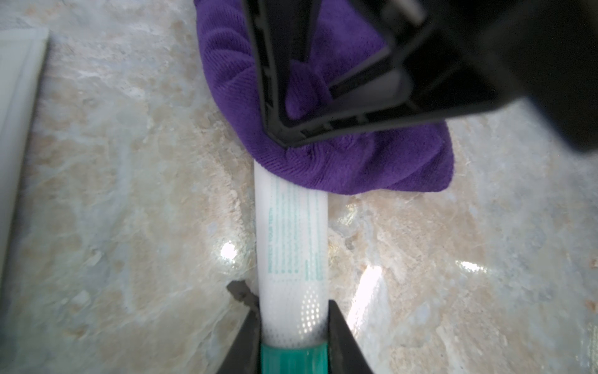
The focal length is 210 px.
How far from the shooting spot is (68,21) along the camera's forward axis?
0.403ft

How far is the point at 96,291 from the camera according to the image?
92 mm

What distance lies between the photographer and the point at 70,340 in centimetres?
8.6

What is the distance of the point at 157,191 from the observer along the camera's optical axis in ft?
0.35

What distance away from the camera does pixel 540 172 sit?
160mm

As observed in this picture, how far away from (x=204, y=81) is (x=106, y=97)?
52 millimetres

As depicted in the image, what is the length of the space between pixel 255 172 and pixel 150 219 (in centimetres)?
5.6

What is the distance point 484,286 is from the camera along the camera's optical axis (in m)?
0.13

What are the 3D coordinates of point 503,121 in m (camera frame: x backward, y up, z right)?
(-0.167, 0.050, 0.166)

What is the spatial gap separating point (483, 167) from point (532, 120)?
76 mm

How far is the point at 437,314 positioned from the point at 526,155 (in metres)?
0.14

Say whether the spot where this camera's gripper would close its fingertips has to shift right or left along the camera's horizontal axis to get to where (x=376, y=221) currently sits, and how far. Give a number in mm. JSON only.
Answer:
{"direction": "right", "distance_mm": 47}

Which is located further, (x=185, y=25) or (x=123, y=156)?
(x=185, y=25)

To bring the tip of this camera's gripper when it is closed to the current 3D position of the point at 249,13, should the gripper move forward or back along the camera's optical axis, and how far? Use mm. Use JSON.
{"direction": "back", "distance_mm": 42}

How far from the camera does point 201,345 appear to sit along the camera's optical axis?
0.306 ft

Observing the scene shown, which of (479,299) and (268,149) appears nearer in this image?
(268,149)

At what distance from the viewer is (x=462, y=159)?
5.85 inches

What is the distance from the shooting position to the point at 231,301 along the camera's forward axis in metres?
0.10

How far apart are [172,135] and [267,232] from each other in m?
0.07

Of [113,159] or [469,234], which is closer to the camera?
[113,159]

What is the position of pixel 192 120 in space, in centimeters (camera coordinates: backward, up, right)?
(-12.0, 3.6, -5.9)

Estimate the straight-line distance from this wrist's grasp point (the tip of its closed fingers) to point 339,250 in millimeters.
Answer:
36

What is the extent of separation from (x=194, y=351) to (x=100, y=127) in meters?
0.12

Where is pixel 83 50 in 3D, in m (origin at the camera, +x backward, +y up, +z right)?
(-0.119, 0.073, -0.122)

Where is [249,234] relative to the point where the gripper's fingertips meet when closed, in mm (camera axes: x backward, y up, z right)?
(-14, 28, -24)
